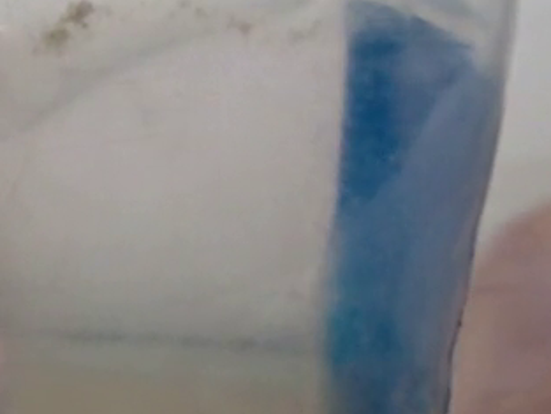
spatial distance the surface at (495, 393) to the surface at (532, 243) (cm) = 7.5
the surface at (495, 393) camera range (cm) = 35.7
the surface at (530, 381) camera depth (cm) = 38.8
dist the surface at (530, 381) to the surface at (536, 226) (cm) = 8.6
depth at the surface at (532, 243) (cm) = 36.2
range to the surface at (536, 226) (cm) = 36.1
